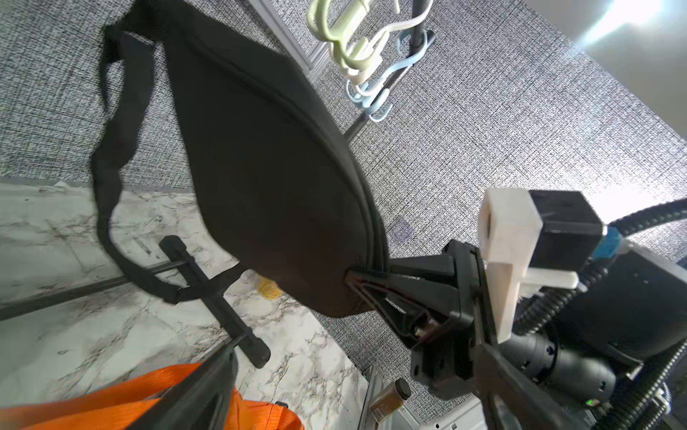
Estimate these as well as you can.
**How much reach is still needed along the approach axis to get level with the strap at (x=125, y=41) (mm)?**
About 129 millimeters

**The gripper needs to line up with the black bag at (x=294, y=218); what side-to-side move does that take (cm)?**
Left 4.0 centimeters

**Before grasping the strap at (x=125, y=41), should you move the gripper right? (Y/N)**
N

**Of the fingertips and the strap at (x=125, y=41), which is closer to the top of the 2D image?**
The strap at (x=125, y=41)

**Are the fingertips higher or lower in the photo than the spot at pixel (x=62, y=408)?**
Higher

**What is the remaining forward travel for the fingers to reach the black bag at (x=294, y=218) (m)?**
About 0.091 meters

